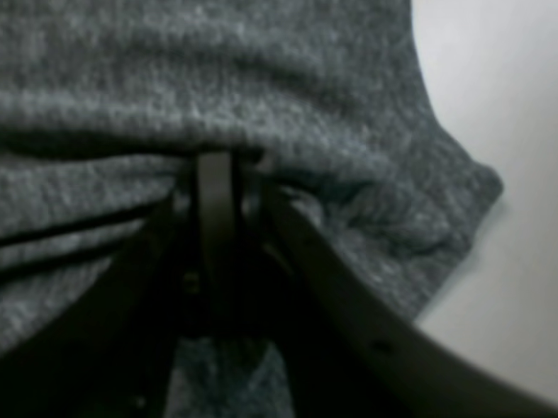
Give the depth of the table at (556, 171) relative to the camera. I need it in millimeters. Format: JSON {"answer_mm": 153}
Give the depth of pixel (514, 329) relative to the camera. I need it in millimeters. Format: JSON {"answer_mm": 140}
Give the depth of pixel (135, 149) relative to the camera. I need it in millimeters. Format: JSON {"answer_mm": 103}
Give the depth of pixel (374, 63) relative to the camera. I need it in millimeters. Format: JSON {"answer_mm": 134}
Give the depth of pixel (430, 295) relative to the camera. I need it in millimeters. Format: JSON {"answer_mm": 123}
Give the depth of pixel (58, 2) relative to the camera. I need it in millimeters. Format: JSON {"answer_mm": 106}
